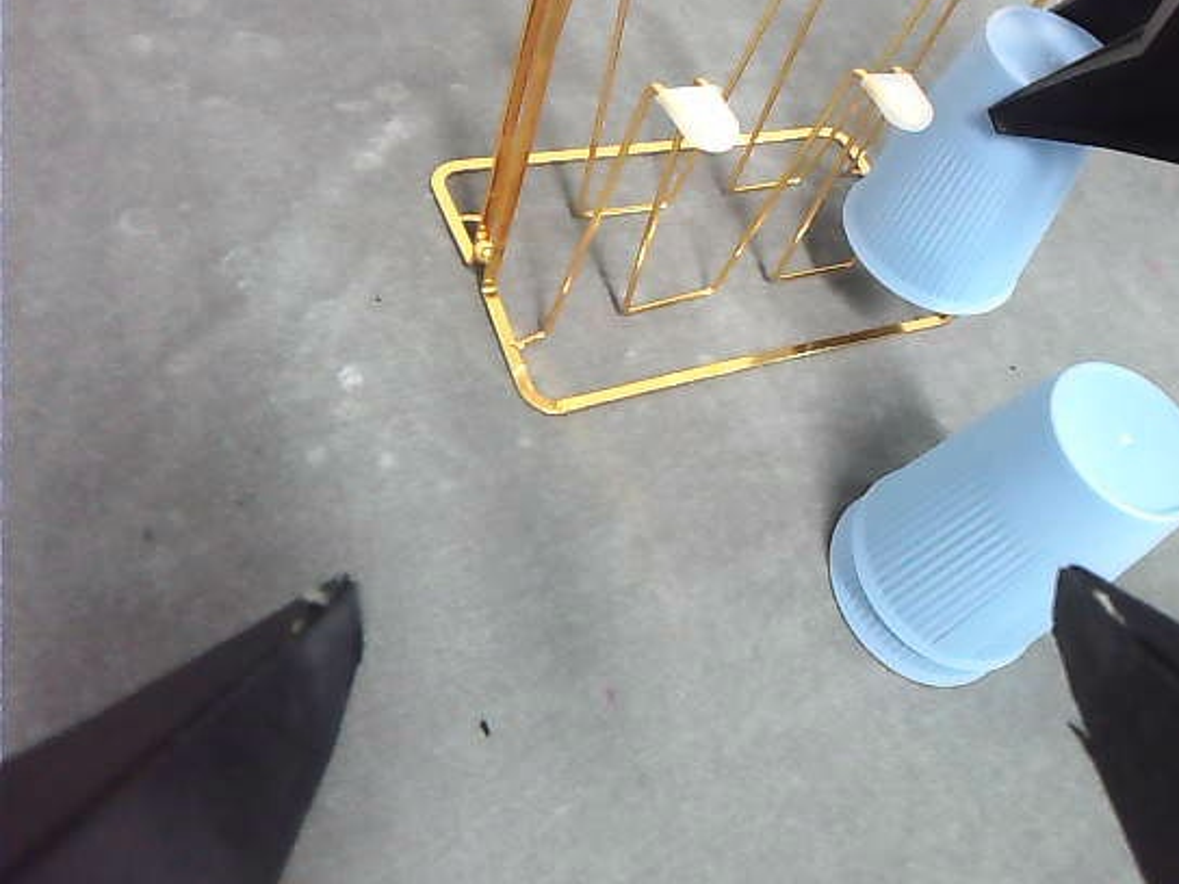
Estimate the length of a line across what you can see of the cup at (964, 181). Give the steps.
True size ≈ 12.3 cm
Opposite edges: (900, 295), (1059, 17)
Apparent size = √((1059 - 900)² + (295 - 17)²) = 320 px
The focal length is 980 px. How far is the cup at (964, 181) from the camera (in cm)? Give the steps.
Distance from the camera = focal length · true size / apparent size = 980 · 12.3 / 320 = 37.7 cm
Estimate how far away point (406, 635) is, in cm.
32.6
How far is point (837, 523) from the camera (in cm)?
40.8
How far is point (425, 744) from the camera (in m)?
0.312
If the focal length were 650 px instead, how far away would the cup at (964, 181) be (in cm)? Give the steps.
Distance from the camera = focal length · true size / apparent size = 650 · 12.3 / 320 = 25.0 cm
